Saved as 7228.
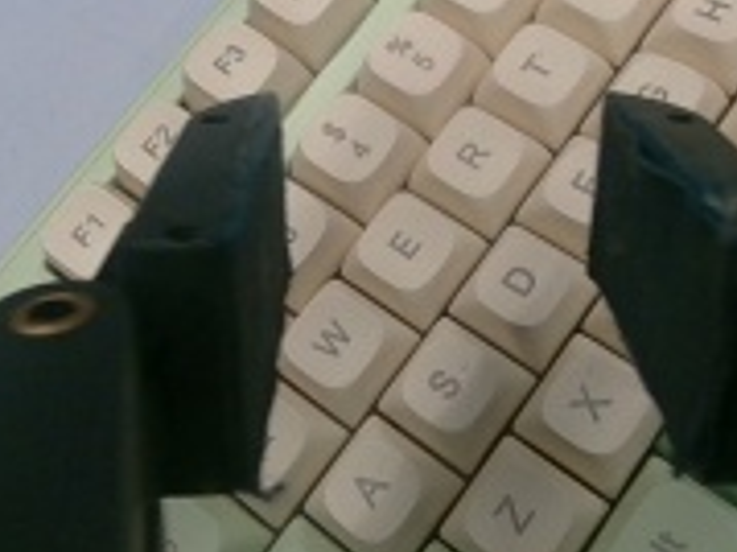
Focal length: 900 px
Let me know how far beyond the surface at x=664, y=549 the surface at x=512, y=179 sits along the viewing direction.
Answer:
1.0 in
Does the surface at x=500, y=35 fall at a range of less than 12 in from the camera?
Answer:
yes
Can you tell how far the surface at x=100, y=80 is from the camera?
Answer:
8.5 in
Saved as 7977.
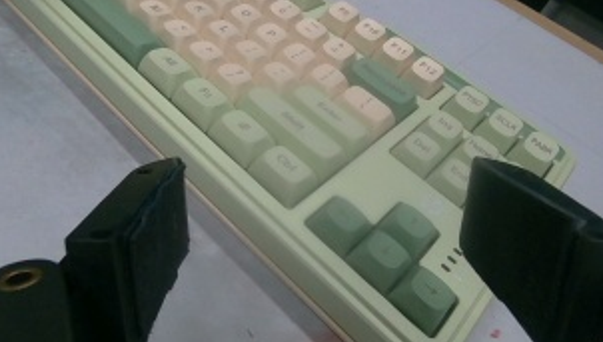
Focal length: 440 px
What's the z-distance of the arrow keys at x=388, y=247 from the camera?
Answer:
6.0 in
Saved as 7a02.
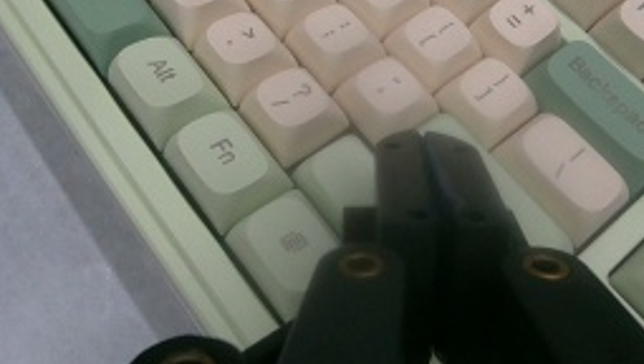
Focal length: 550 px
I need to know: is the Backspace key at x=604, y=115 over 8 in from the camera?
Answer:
no
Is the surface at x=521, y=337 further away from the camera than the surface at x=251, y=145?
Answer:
no
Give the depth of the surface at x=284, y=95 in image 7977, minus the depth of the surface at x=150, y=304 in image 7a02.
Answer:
2.8 in
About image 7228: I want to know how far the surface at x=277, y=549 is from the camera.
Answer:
5.3 in
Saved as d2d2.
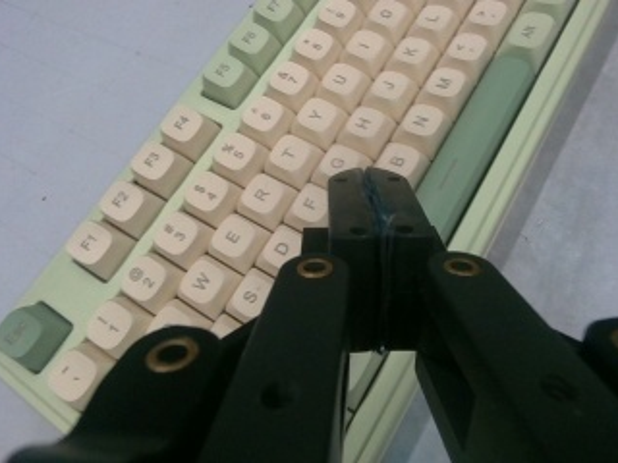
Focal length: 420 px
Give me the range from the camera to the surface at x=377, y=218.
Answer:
3.6 in
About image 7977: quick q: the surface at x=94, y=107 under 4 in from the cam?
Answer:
no
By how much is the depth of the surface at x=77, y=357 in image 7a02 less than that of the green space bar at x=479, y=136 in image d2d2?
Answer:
1.0 in
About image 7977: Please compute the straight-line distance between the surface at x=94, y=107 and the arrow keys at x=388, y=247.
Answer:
5.6 in
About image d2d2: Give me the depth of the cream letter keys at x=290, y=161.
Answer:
6.2 in
